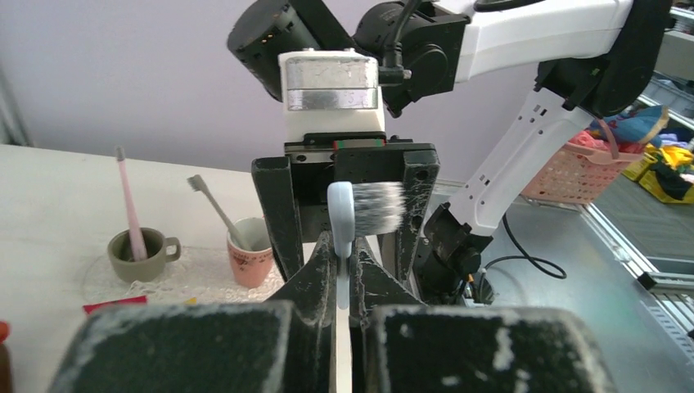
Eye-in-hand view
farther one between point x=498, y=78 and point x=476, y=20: point x=498, y=78
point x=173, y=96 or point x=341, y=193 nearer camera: point x=341, y=193
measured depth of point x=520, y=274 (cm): 65.9
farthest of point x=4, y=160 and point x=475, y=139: point x=475, y=139
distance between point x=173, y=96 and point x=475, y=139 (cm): 63.8
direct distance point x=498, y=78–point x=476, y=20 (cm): 49.8
